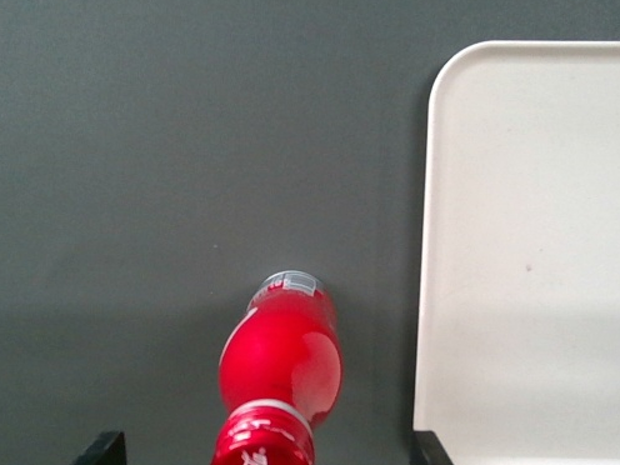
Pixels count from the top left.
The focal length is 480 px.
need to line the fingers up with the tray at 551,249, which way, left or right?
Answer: Right.
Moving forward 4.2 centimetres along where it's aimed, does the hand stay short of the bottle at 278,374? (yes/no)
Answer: No.
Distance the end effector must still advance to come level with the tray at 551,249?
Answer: 152 millimetres.
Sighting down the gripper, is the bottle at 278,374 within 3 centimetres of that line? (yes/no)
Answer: Yes.
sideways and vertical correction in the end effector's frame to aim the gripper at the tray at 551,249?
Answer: Right by 170 millimetres, then up by 50 millimetres.
